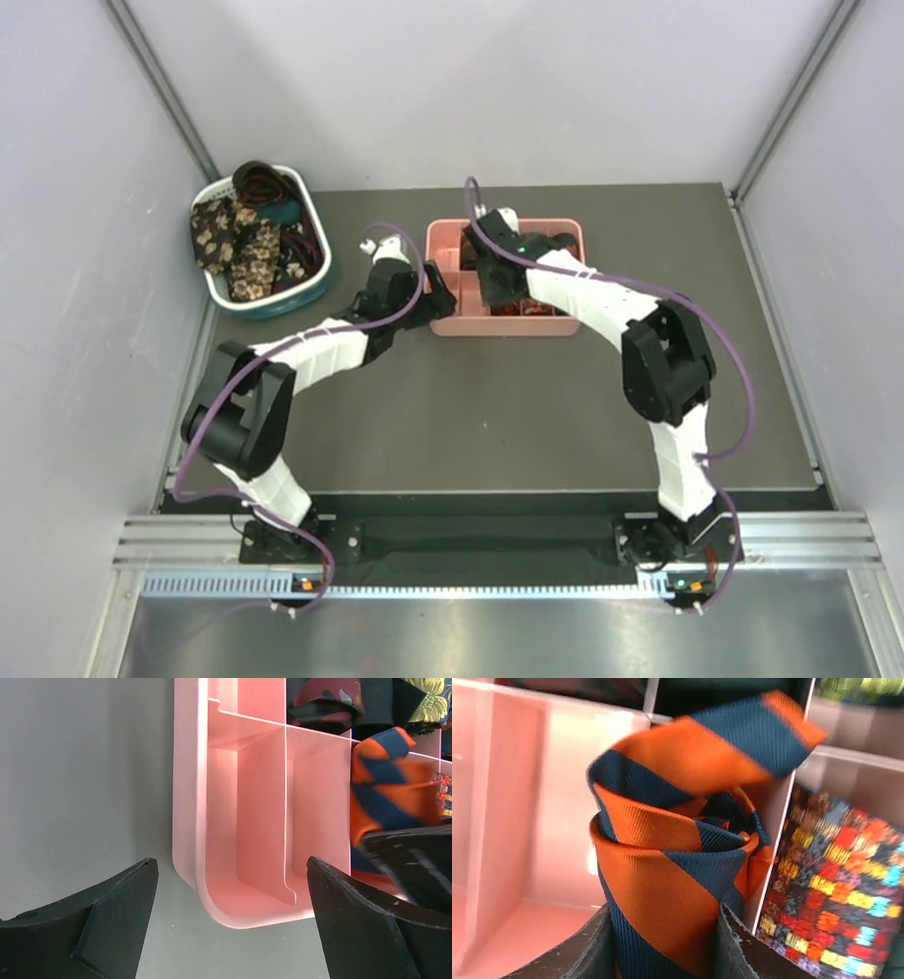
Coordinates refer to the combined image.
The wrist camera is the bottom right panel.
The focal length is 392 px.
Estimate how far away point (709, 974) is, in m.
0.13
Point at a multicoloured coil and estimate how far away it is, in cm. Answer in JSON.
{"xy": [844, 903], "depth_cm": 14.8}
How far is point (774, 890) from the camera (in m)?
0.16
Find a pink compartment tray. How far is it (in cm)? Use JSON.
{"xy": [509, 824], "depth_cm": 18.4}
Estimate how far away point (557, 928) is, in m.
0.21
